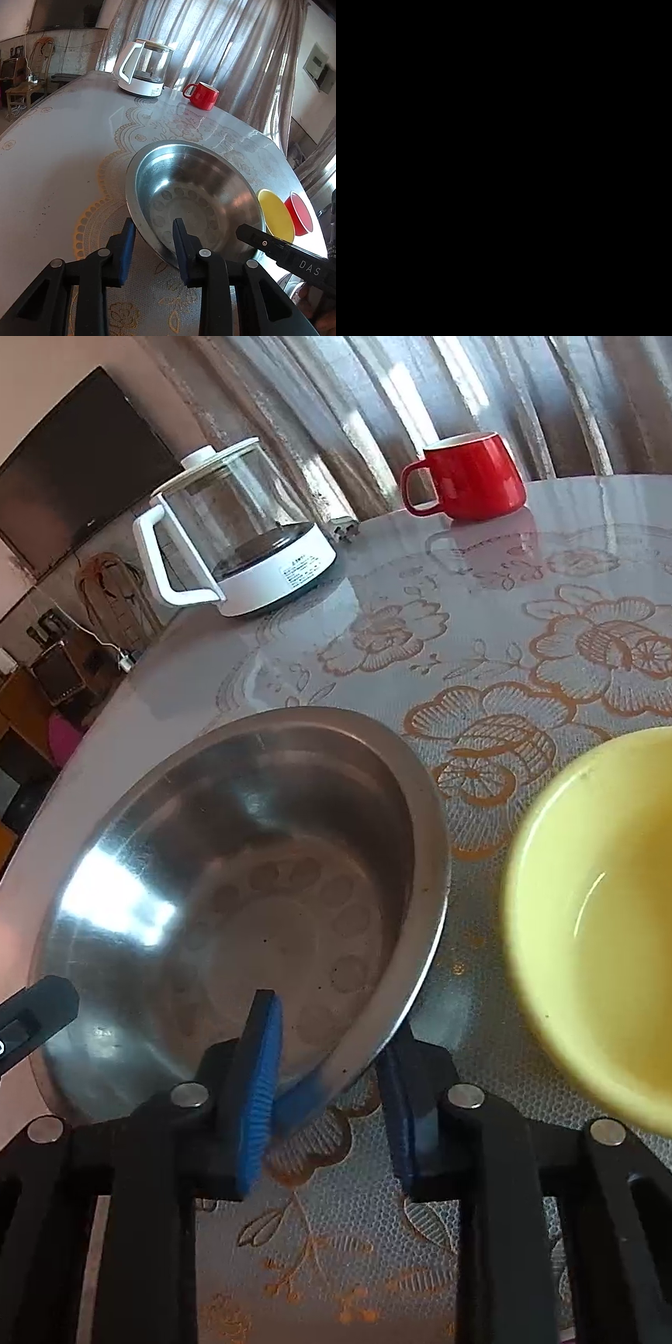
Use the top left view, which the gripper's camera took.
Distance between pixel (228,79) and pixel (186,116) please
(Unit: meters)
About 1.429 m.
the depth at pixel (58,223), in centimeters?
Pixel (58,223) sits about 12.5 cm away.
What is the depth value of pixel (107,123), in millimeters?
It's 274 mm away.
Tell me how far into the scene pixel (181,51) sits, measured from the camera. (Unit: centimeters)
That's 125.9 cm.
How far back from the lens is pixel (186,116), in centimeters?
Estimated at 43.2 cm.
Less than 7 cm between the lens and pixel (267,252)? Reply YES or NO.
NO.
